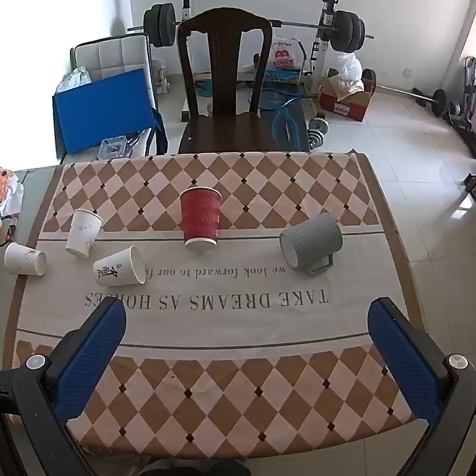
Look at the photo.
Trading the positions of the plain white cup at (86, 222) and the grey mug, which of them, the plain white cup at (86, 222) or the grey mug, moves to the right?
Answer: the plain white cup
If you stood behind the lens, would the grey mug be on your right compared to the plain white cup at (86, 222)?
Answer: yes
